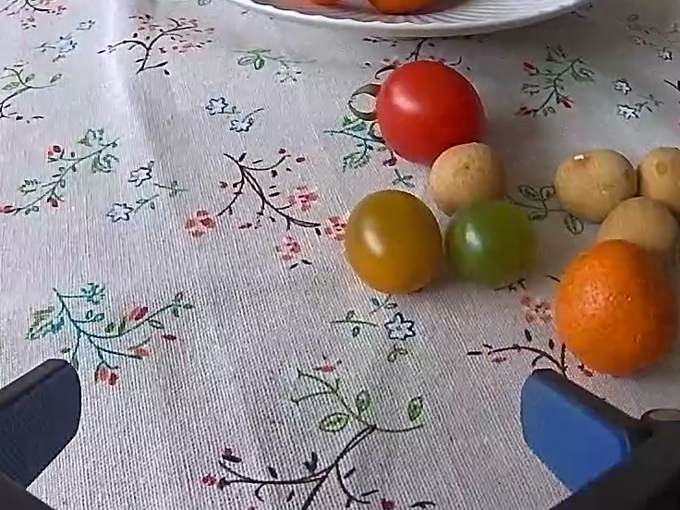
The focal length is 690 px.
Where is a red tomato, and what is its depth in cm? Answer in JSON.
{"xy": [429, 109], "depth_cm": 21.8}
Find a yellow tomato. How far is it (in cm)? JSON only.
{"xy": [394, 238], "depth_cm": 18.6}
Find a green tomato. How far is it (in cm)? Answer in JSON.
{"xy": [491, 238], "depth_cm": 18.7}
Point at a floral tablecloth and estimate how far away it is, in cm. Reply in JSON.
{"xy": [45, 172], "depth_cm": 24.3}
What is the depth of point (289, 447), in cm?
16.5
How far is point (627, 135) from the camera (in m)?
0.24
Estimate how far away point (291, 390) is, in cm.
17.7
